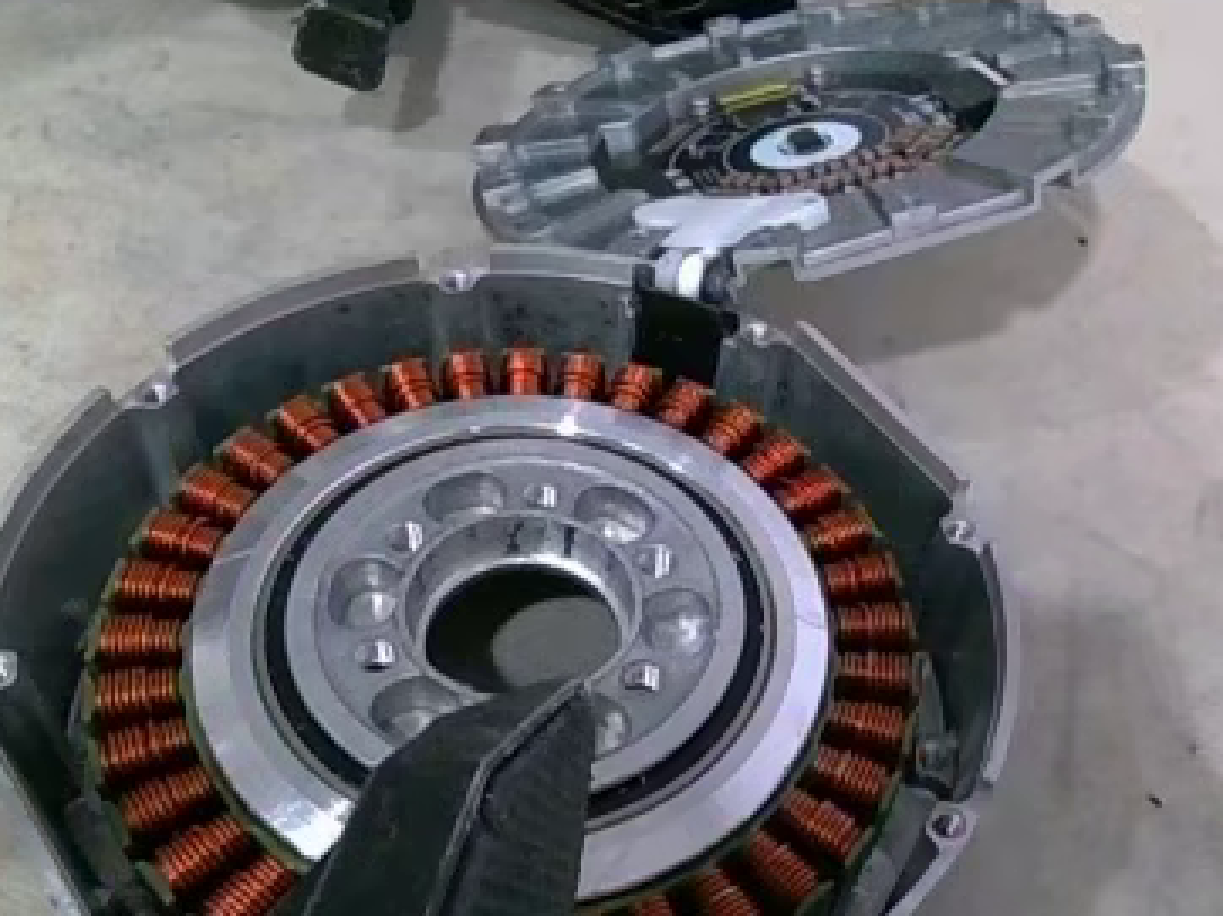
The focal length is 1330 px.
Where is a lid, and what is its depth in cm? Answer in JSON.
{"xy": [822, 140], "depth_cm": 17.4}
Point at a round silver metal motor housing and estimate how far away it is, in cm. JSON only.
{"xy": [326, 589], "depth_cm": 11.9}
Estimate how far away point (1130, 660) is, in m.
0.15
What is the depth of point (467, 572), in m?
0.13
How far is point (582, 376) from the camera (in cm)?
14.1
